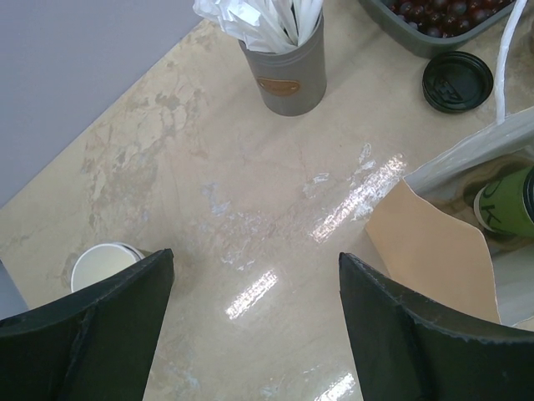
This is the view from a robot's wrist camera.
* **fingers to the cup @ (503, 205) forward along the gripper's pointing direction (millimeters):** 135
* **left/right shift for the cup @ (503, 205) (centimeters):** 24.5 right
